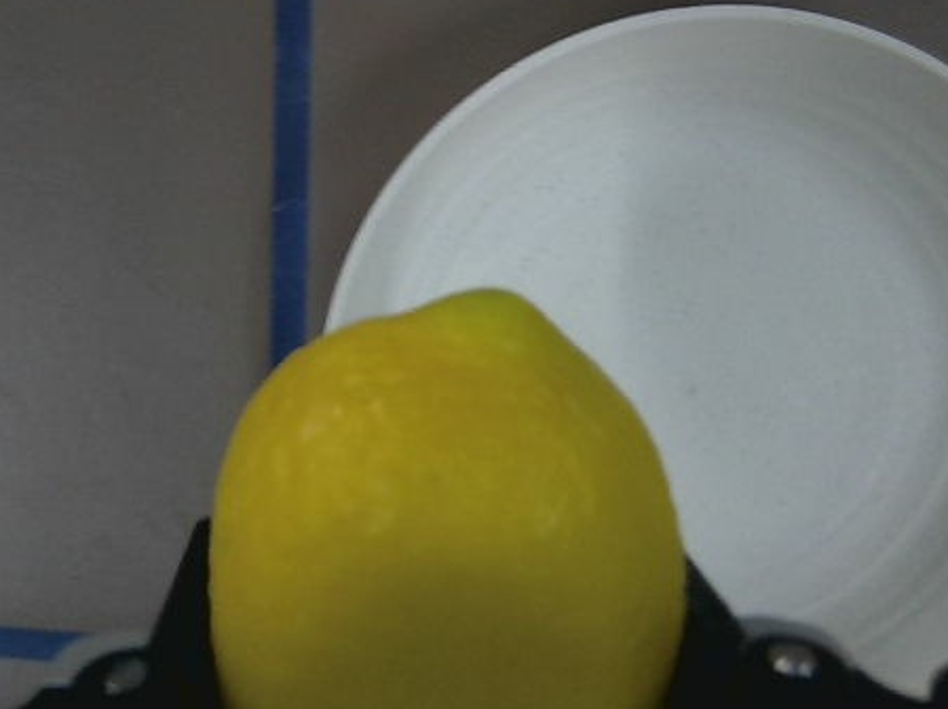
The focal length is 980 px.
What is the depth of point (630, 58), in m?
0.244
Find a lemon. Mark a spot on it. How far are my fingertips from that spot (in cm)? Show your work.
Where the fingertips would meet: at (424, 564), depth ~ 16.0 cm
Lemon: at (448, 539), depth ~ 11.7 cm
Forward = object depth - fingertip depth = 11.7 - 16.0 = -4.3 cm
Right of the fingertips ~ 0.0 cm
Down from the fingertips ~ -1.9 cm
Straight-line distance = sqrt(forward**2 + right**2 + down**2) = sqrt((-4.3)**2 + 0.0**2 + (-1.9)**2) = 4.7 cm
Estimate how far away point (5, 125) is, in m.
0.274
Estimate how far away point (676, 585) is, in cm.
12.8
